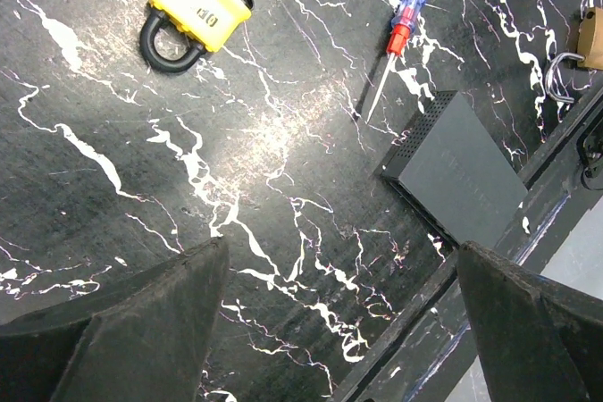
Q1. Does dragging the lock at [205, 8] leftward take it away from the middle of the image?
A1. yes

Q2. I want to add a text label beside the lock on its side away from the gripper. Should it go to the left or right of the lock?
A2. left

